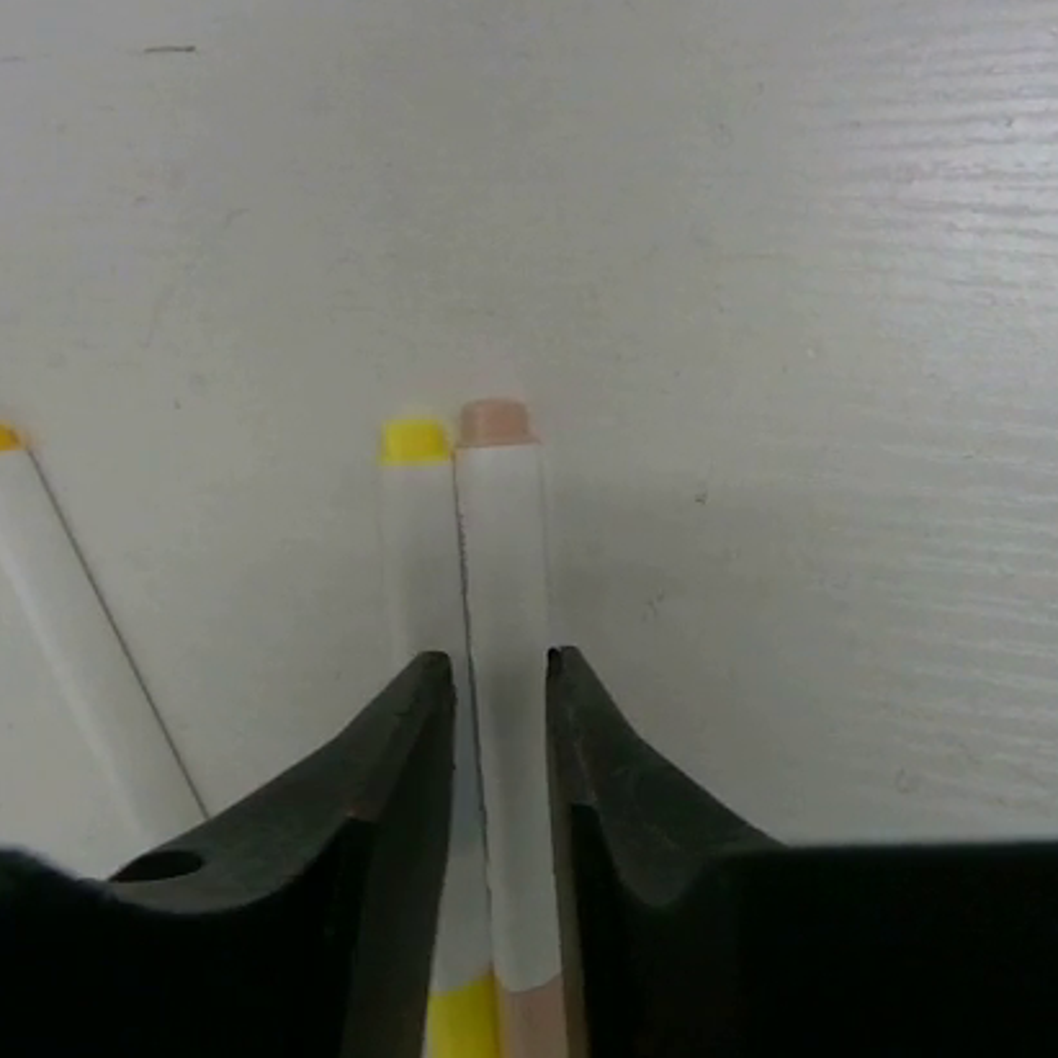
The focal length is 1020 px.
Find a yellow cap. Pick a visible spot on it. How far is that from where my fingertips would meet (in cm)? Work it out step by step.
Where the fingertips would meet: at (499, 672), depth ≈ 14.9 cm
Yellow cap: at (413, 441), depth ≈ 16.1 cm
Forward = object depth − fingertip depth = 16.1 − 14.9 = 1.2 cm
Right of the fingertips ≈ -1.4 cm
Down from the fingertips ≈ -3.5 cm
Total distance = √(forward² + right² + down²) = √(1.2² + (-1.4)² + (-3.5)²) = 4.0 cm
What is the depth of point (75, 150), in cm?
17.7
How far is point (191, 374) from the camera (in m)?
0.175
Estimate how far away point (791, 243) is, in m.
0.145
